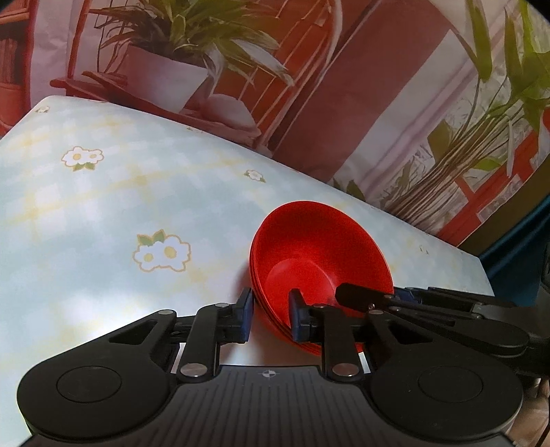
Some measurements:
Query: how far away is the point at (268,337) from the camera in this shot
a) 18.7 cm
b) 50.6 cm
c) 11.4 cm
d) 30.8 cm
Result: a)
Query: Distance of the point at (344,243) from camera < 40 cm?
a) Yes
b) No
Result: a)
Query: Give the depth of the point at (392,318) relative to the camera.
a) 5.7 cm
b) 8.6 cm
Result: b)
Query: Depth-wise, the point at (482,225) or the point at (432,266): which comes first?
a) the point at (432,266)
b) the point at (482,225)
Result: a)
Query: how far apart the point at (268,337) and the point at (432,266)
a) 33.6 cm
b) 17.9 cm
c) 5.0 cm
d) 9.5 cm
Result: a)
Query: The point at (466,233) closer than 22 cm to the lens?
a) No
b) Yes
Result: a)
Query: What's the distance between the point at (392,318) and the point at (165,191)?
a) 21.7 cm
b) 38.6 cm
Result: a)
Query: How far away does the point at (165,191) sit from the point where this was shot?
a) 23.0 cm
b) 12.5 cm
Result: a)
